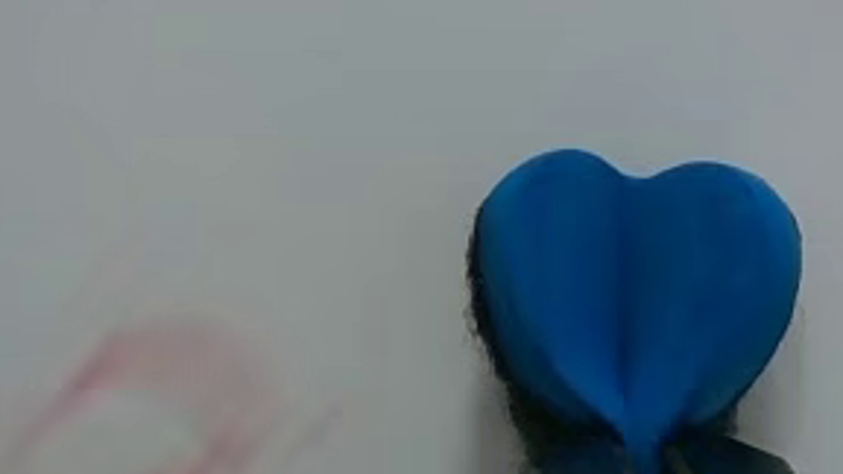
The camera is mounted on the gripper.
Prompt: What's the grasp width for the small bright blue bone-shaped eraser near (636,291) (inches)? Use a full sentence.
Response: From the image, the width of the small bright blue bone-shaped eraser near (636,291) is estimated at 1.1in.

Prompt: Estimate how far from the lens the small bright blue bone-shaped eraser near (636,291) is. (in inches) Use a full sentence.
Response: The small bright blue bone-shaped eraser near (636,291) has a depth from the camera of 3.9in.

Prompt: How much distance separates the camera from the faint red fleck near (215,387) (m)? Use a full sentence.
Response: From where the picture was taken, the faint red fleck near (215,387) is about 0.117m away.

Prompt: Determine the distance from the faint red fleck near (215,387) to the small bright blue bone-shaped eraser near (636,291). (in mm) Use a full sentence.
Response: The small bright blue bone-shaped eraser near (636,291) lies at a distance from the faint red fleck near (215,387) of about 45mm.

